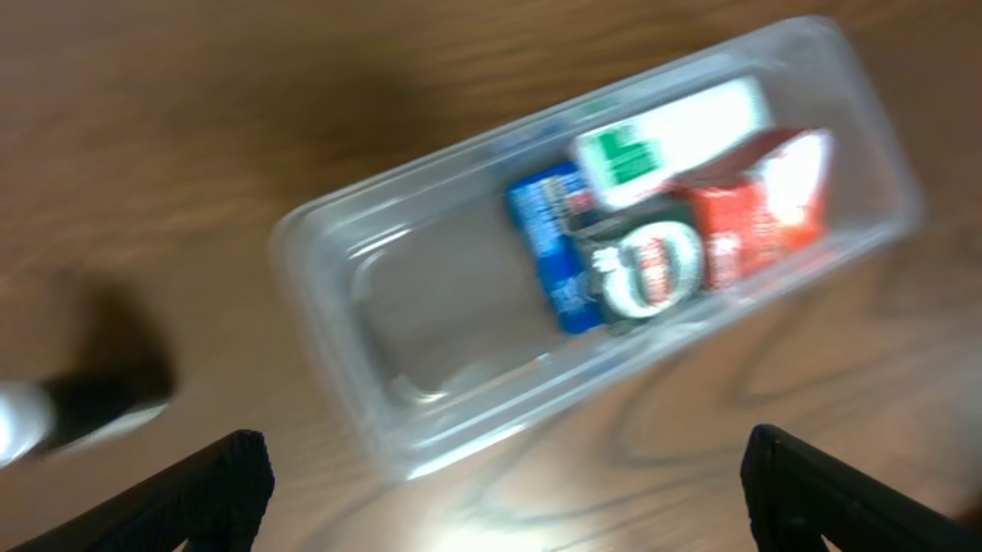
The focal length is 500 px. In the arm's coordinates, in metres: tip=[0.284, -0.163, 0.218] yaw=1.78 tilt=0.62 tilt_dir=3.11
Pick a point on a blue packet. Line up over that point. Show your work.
Blue packet: at (550, 200)
Spot straight below the gripper: (431, 381)
Error right in the image ≈ 0.068 m
Error up in the image ≈ 0.112 m
Image right, in the arm's axes = (cos(yaw), sin(yaw)) = (cos(1.78), sin(1.78)) = (-0.208, 0.978)
Image up, in the arm's axes = (-sin(yaw), cos(yaw)) = (-0.978, -0.208)
Move = error right × image right + error up × image up = 0.068 × (-0.208, 0.978) + 0.112 × (-0.978, -0.208) = (-0.124, 0.043) m
Target = tip + move = (0.284, -0.163) + (-0.124, 0.043) = (0.160, -0.120) m
Distance to move = √((-0.124)² + 0.043²) = 0.131 m
Already lined up (within 0.02 m)? 0.131 ≥ 0.02, so no
